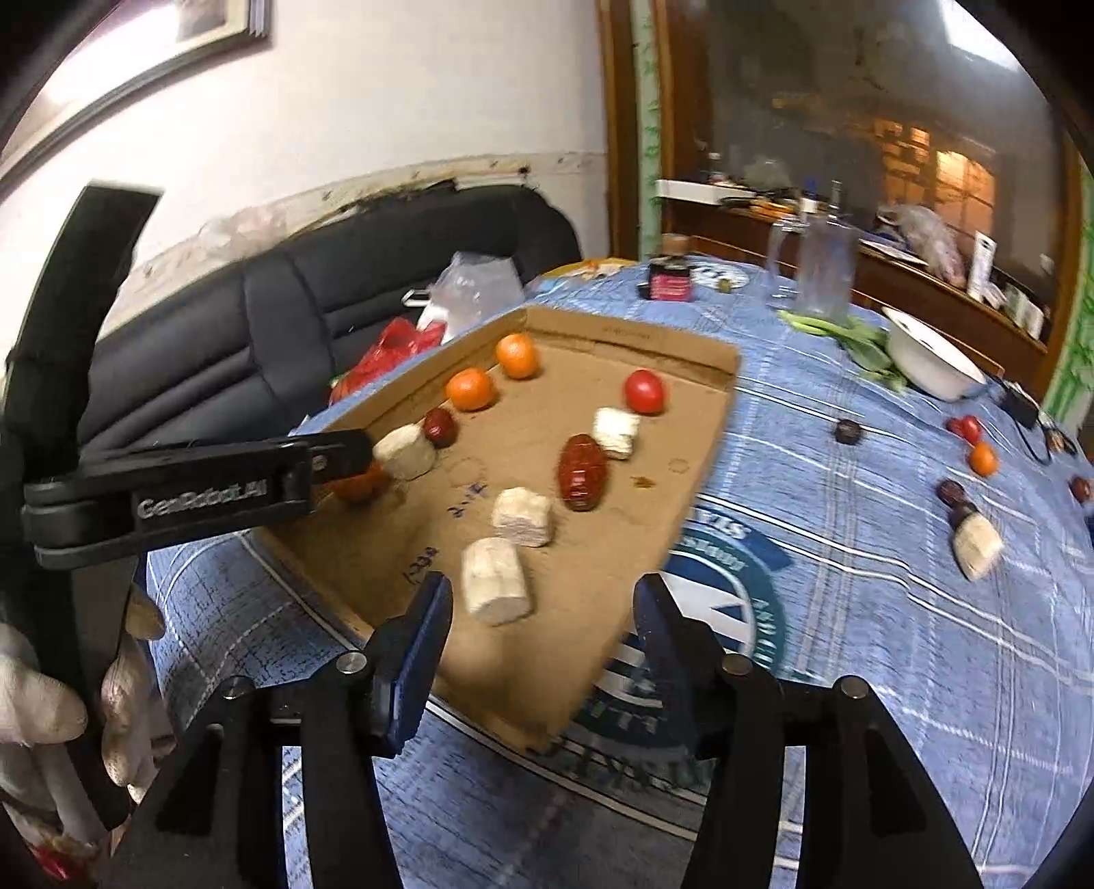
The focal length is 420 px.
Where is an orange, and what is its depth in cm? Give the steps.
Position in the image: (518, 356)
Edge pixels: (509, 334), (526, 378)
Apparent span = √((526 - 509)² + (378 - 334)²) = 47 px
Actual span ≈ 3.7 cm
Distance from the camera = focal length × actual span / apparent span = 420 × 3.7 / 47 = 33.1 cm
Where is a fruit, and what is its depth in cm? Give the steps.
Position in the image: (643, 390)
Edge pixels: (644, 369), (644, 414)
Apparent span = 414 - 369 = 45 px
Actual span ≈ 3.1 cm
Distance from the camera = focal length × actual span / apparent span = 420 × 3.1 / 45 = 28.9 cm
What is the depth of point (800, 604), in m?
0.169
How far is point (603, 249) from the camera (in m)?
1.579
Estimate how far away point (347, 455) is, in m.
0.146
